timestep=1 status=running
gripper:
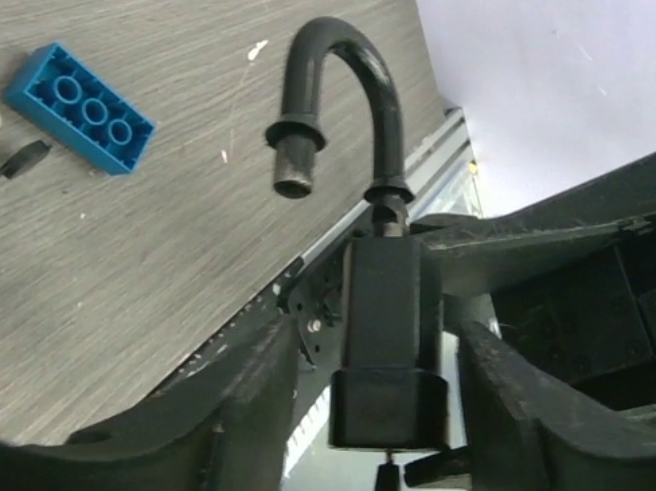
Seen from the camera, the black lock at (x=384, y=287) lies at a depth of 130 mm.
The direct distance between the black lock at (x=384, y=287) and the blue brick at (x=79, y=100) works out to 239 mm.
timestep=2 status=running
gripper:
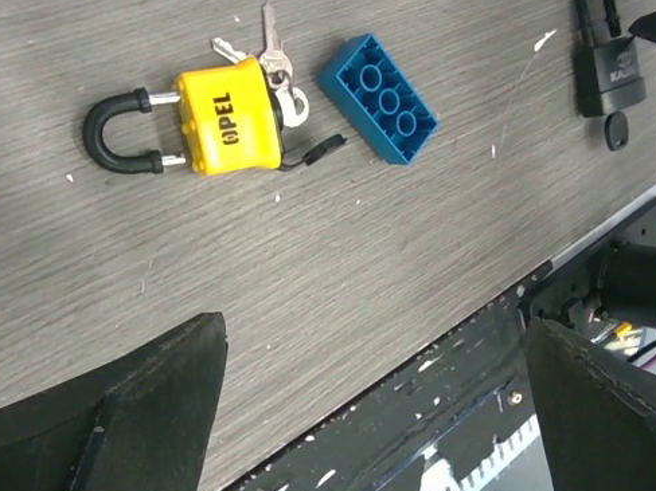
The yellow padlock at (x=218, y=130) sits 253 mm from the camera.
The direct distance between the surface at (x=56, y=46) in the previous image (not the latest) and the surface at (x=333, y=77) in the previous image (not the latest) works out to 264 mm.
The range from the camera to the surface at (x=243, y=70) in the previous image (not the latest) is 420 mm.
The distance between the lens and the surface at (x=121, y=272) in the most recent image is 266 mm.
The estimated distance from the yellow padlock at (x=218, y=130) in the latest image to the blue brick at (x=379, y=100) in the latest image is 90 mm.
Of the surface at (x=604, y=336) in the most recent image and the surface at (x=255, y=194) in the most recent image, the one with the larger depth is the surface at (x=604, y=336) in the most recent image.
